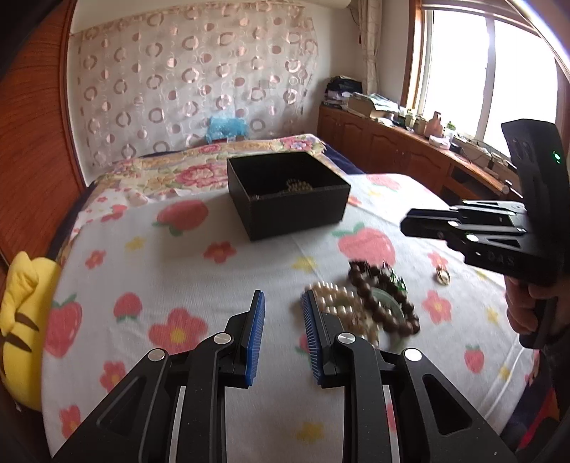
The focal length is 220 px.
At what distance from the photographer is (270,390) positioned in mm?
133

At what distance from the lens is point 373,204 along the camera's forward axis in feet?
1.097

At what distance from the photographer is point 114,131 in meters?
1.317

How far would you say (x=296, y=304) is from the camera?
19.2 cm

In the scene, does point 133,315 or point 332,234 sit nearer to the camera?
point 133,315

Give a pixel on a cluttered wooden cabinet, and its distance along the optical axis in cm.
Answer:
(410,142), 120.0 cm

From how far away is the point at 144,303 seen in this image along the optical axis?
0.174 meters

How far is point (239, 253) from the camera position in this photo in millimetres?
234

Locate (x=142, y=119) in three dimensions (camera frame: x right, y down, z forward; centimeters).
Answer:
(-124.7, -107.4, 139.1)

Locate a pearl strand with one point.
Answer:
(338, 303)

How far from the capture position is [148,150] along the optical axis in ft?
5.259

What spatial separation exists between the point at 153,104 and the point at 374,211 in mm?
1995

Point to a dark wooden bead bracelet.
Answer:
(385, 296)

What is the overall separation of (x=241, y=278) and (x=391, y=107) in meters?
1.902

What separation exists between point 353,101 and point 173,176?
1579 mm

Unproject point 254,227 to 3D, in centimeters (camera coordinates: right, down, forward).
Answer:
(-3.2, -1.6, 23.4)

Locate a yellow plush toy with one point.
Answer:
[25,321]

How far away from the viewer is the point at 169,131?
1.589 meters

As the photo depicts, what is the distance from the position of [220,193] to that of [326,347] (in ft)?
0.982

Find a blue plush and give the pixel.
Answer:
(226,128)

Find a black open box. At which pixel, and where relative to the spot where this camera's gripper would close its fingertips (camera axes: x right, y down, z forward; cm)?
[289,194], offset (0.5, -8.4, 9.3)

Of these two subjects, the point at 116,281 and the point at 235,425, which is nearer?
the point at 235,425
